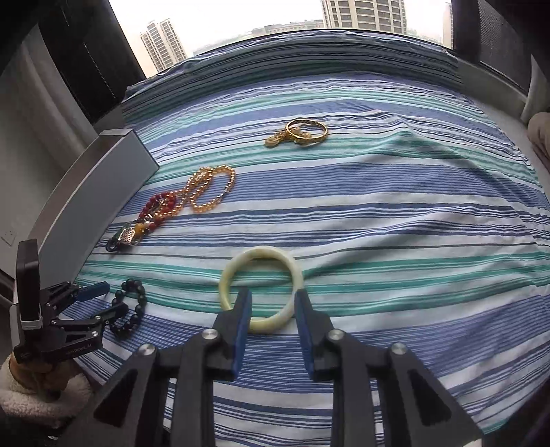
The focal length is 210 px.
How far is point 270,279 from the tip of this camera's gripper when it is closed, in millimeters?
67

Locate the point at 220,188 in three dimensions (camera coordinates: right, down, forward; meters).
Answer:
(-0.071, -0.067, 0.279)

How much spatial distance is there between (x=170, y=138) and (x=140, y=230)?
0.278 metres

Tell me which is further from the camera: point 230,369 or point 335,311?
point 335,311

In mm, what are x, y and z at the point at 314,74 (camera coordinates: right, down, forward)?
(117, -460, 458)

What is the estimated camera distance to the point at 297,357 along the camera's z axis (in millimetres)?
155

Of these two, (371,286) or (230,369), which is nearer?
(230,369)

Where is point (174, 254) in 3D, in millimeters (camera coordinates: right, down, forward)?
(-120, 21, 239)

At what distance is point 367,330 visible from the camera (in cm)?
15.1

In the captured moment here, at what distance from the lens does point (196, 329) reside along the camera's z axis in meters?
0.184

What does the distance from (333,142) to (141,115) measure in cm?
73.7

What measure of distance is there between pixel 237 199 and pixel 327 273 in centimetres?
14.2

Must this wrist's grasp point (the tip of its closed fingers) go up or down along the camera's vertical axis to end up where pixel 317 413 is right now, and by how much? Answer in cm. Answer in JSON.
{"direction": "down", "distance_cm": 10.6}

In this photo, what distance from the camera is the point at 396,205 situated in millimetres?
204

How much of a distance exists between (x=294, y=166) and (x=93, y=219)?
354 mm

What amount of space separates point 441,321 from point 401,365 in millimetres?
133

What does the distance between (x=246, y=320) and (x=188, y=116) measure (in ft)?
1.834

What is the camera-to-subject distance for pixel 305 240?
0.683 ft

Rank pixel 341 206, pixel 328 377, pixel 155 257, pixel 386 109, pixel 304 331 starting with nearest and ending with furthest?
pixel 328 377, pixel 304 331, pixel 341 206, pixel 155 257, pixel 386 109

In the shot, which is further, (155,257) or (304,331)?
(155,257)

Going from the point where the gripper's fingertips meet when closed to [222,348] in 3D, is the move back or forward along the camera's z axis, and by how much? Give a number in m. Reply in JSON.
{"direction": "back", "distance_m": 0.054}

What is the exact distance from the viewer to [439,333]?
0.421 ft

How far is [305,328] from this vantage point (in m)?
0.088

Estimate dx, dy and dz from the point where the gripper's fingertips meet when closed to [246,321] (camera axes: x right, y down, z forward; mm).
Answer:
(-14, 7, -26)

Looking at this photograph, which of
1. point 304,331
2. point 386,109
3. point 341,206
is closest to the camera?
point 304,331

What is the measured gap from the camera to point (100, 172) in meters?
0.257

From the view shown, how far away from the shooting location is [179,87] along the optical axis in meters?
0.519
